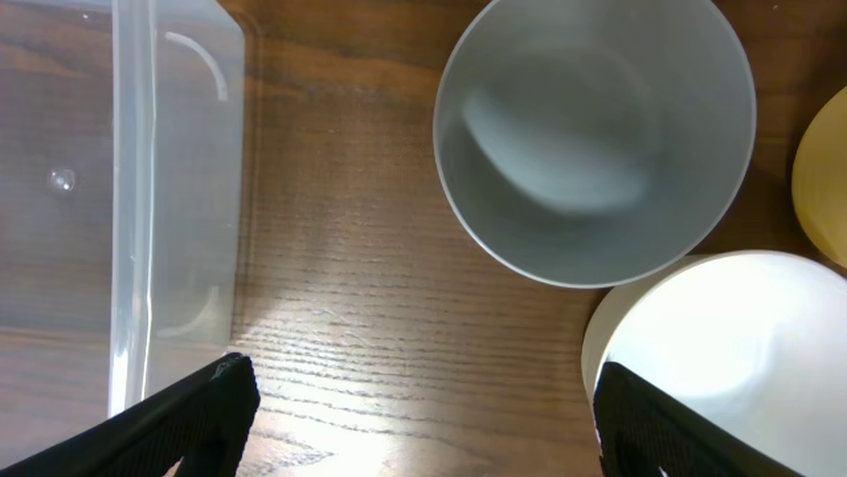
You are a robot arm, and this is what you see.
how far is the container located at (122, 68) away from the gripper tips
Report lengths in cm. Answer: Something like 20.9 centimeters.
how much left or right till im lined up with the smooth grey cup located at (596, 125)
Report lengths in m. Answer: 0.083 meters to the right or so.
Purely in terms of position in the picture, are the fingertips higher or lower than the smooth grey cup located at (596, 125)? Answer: In the picture, the fingertips appear lower than the smooth grey cup located at (596, 125).
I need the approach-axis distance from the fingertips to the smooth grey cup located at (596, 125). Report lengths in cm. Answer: 13.6 centimeters in the pointing direction.
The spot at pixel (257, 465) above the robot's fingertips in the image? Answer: No.
